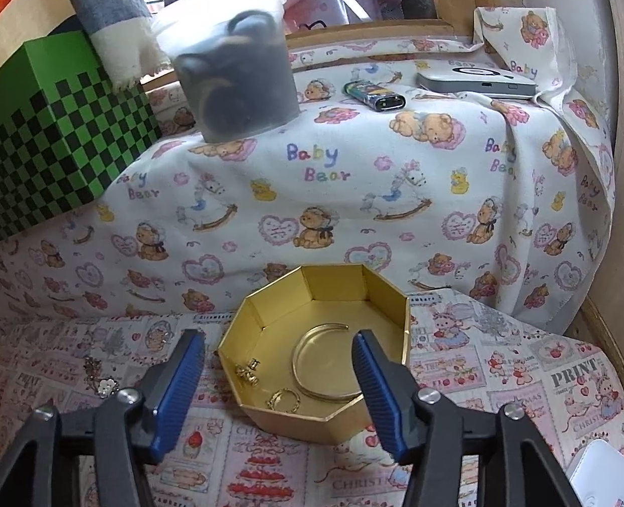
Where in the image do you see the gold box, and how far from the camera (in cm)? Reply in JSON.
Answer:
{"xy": [322, 359], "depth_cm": 20.8}

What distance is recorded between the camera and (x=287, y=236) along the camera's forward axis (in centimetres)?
22.2

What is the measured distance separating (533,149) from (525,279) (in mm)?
136

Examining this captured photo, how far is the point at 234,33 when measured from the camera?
146 mm

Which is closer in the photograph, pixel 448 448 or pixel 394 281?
pixel 448 448

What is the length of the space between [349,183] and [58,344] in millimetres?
353

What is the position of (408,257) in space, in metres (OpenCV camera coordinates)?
(0.075, 0.003, 0.232)

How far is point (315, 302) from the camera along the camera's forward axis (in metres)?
0.255

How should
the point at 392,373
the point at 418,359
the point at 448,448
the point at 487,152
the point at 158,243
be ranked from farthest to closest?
the point at 158,243
the point at 418,359
the point at 487,152
the point at 392,373
the point at 448,448

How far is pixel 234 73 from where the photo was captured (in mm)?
164

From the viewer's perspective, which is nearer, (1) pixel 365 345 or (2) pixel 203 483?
(1) pixel 365 345

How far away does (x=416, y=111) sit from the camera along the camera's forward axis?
0.554 feet

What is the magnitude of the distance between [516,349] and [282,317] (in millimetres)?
196

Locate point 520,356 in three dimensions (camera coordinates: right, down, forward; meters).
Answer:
(0.166, 0.079, 0.191)

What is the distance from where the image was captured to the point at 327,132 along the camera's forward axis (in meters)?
0.174

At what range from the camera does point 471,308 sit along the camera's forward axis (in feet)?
0.743

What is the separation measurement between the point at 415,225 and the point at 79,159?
0.239 m

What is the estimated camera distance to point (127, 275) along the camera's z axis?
0.248 meters
